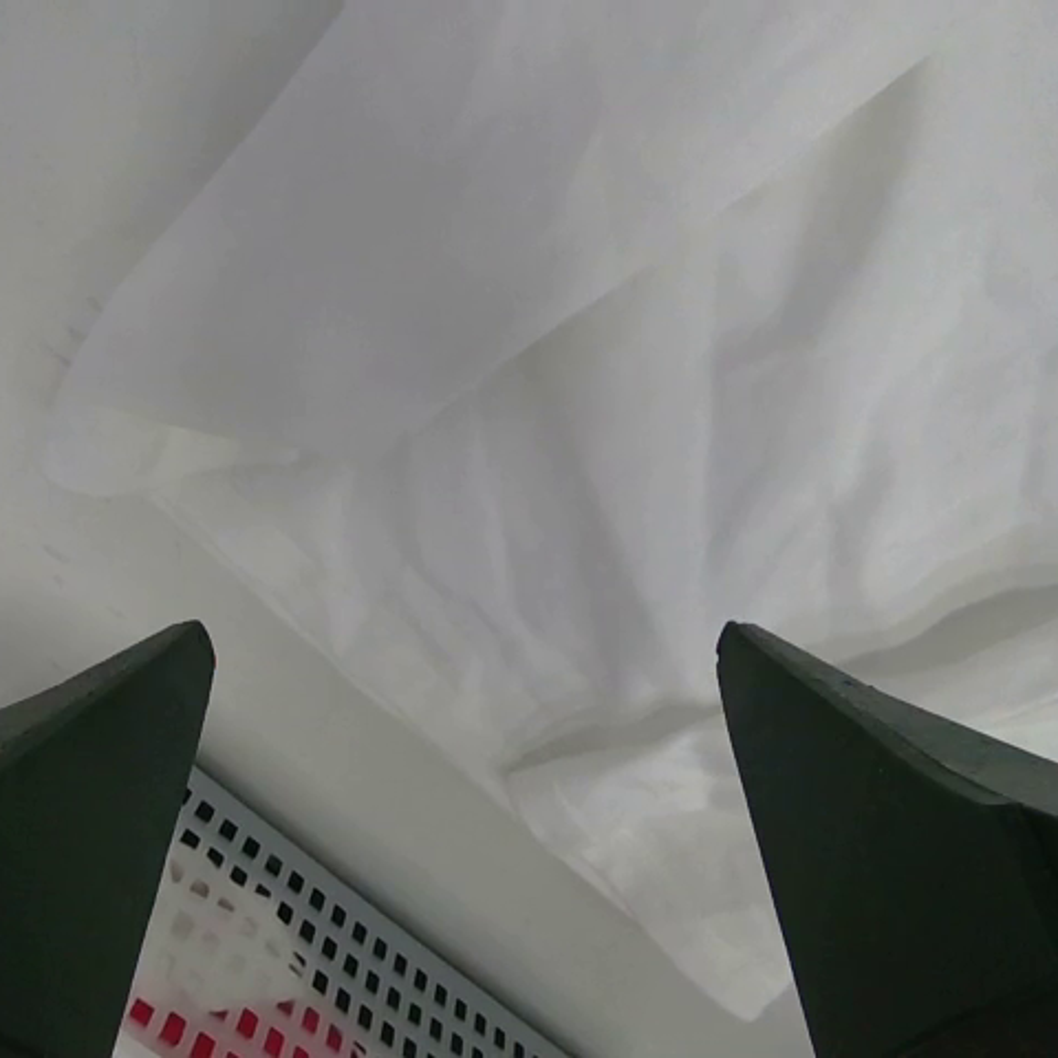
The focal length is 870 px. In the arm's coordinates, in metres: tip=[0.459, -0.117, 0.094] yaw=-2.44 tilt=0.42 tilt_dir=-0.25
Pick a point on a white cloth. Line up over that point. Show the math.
White cloth: at (825, 263)
Going straight down, the gripper lands at: (543, 452)
Offset right in the picture ≈ 0.057 m
Offset up in the picture ≈ 0.050 m
Picture right, in the arm's axes = (cos(yaw), sin(yaw)) = (cos(-2.44), sin(-2.44)) = (-0.764, -0.645)
Picture up, in the arm's axes = (-sin(yaw), cos(yaw)) = (0.645, -0.764)
Move = offset right × picture right + offset up × picture up = 0.057 × (-0.764, -0.645) + 0.050 × (0.645, -0.764) = (-0.011, -0.075) m
Goal = tip + move = (0.459, -0.117) + (-0.011, -0.075) = (0.448, -0.192) m
Length of the move = √((-0.011)² + (-0.075)²) = 0.076 m
Already lined up (within 0.02 m)? 0.076 ≥ 0.02, so no
